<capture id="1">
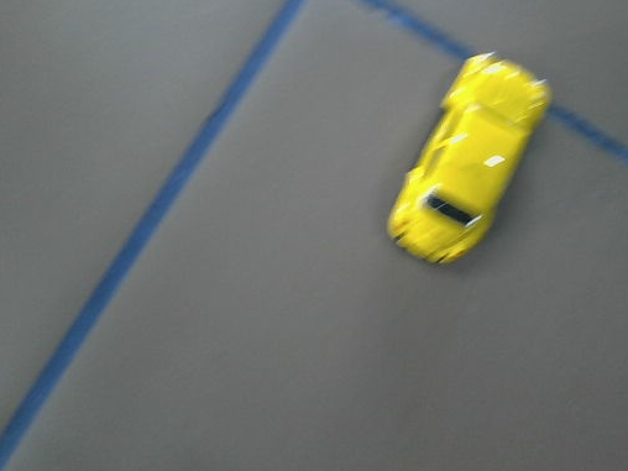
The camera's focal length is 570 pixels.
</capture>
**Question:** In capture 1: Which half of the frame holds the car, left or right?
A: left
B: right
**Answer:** B

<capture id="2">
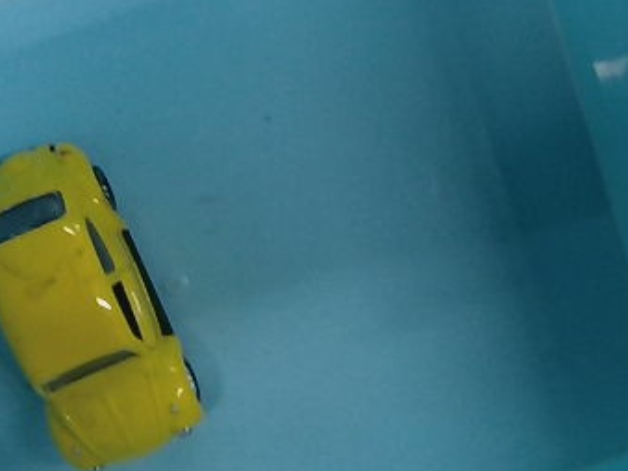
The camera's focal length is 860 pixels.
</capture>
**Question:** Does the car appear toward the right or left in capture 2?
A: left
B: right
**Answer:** A

